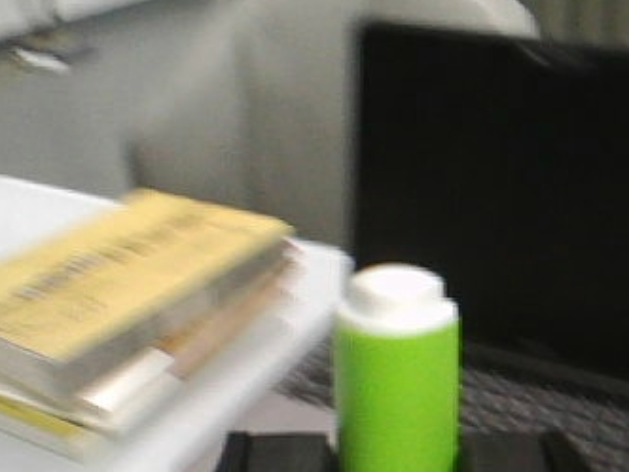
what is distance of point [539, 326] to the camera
It's 61.9 centimetres away.

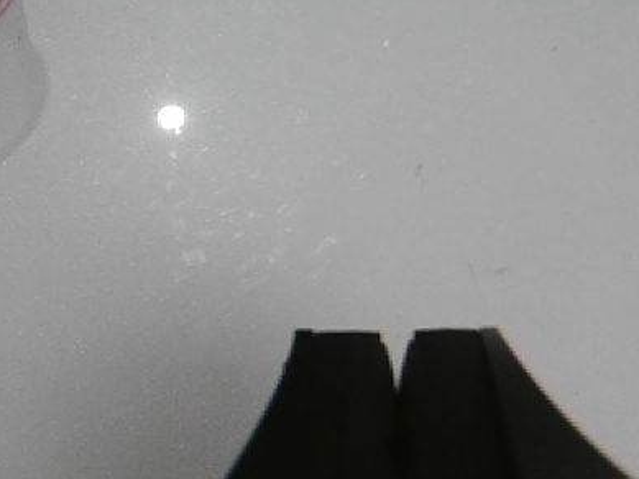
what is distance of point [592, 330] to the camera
It's 35.1 centimetres away.

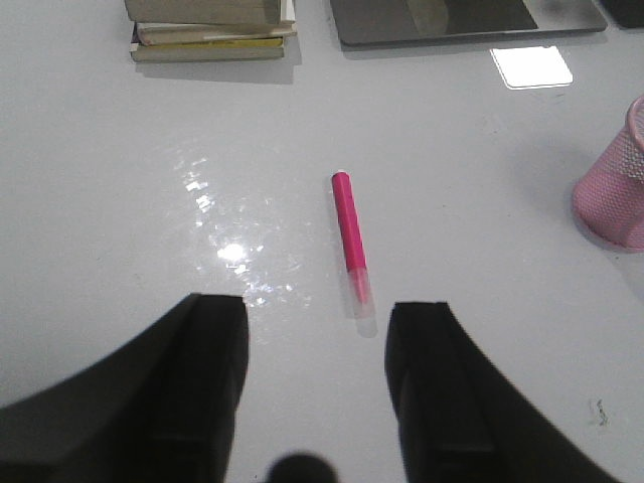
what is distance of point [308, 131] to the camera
It's 46.7 centimetres away.

